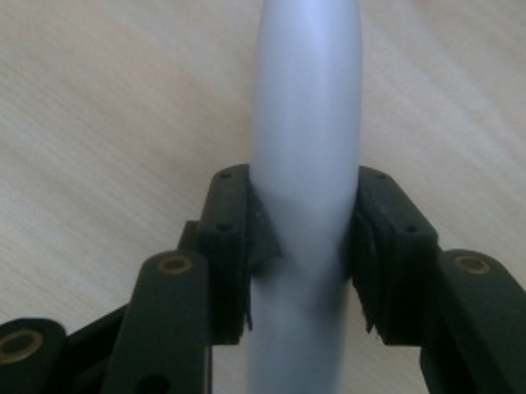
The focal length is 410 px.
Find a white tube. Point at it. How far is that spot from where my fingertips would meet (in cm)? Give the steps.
Where the fingertips would meet: at (291, 193), depth ≈ 11.2 cm
White tube: at (306, 115), depth ≈ 8.2 cm
Forward = object depth − fingertip depth = 8.2 − 11.2 = -3.0 cm
Right of the fingertips ≈ 0.1 cm
Down from the fingertips ≈ -1.7 cm
Distance = √(forward² + right² + down²) = √((-3.0)² + 0.1² + (-1.7)²) = 3.4 cm
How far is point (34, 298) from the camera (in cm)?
14.8
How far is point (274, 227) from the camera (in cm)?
8.7
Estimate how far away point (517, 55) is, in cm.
13.8
